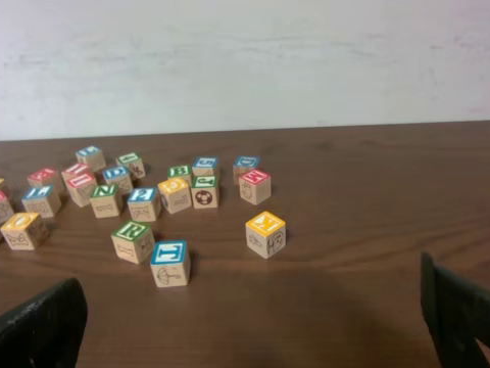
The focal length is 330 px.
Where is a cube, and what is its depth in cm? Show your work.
Pixel: (265, 226)
Edges: (265, 212), (265, 258)
Span in pixels = 258 - 212 = 46 px
Physical span ≈ 4.7 cm
Distance = focal length · physical span / span in pixels = 330 · 4.7 / 46 = 33.7 cm
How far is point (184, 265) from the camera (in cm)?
30.5
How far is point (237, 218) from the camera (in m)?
0.397
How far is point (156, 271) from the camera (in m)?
0.303
